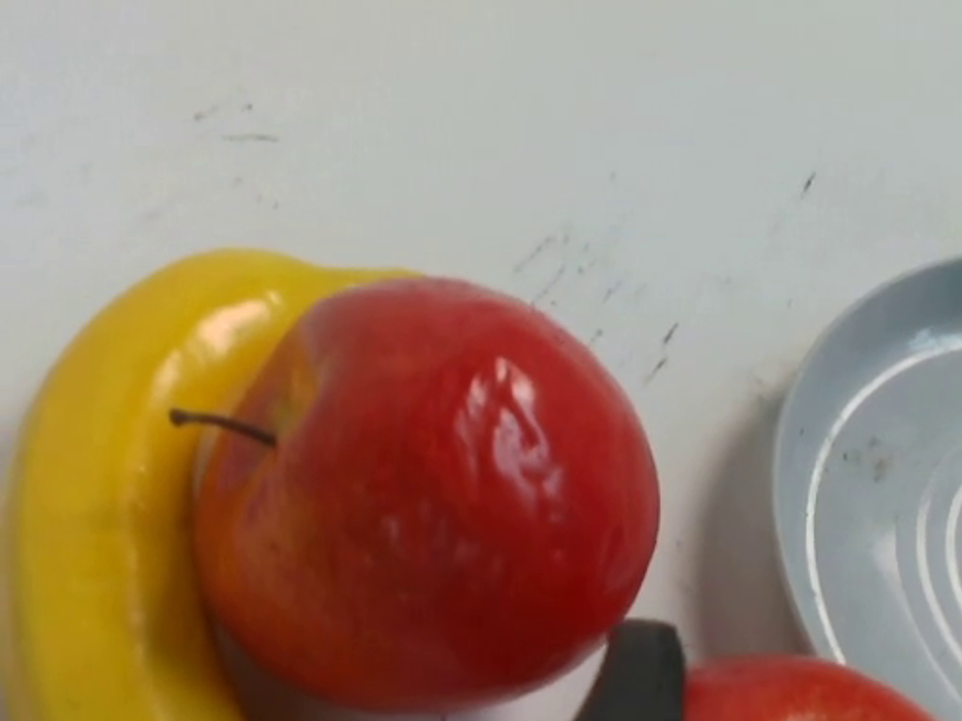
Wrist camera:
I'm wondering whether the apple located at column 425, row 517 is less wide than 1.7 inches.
No

